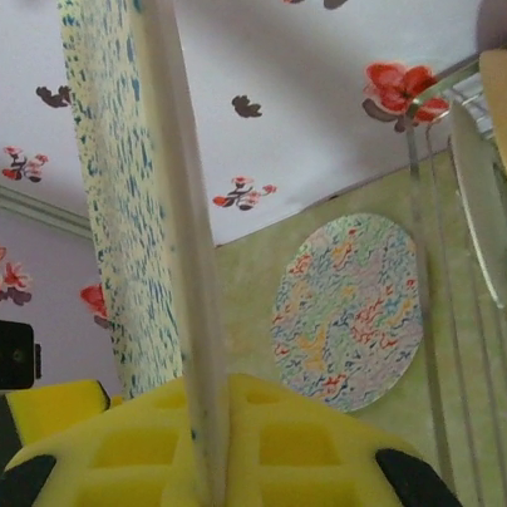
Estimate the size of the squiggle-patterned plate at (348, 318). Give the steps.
True size ≈ 24.7 cm
Opposite edges: (336, 220), (355, 410)
Size in pixels = √((355 − 336)² + (410 − 220)²) = 191 px
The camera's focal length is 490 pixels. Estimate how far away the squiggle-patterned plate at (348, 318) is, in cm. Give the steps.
Distance = focal length × true size / size in pixels = 490 × 24.7 / 191 = 63.4 cm
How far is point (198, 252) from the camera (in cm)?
6.1
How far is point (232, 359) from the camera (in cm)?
77.9
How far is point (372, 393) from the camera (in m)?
0.529
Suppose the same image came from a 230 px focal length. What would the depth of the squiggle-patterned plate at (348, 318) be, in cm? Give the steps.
Distance = focal length × true size / size in pixels = 230 × 24.7 / 191 = 29.7 cm
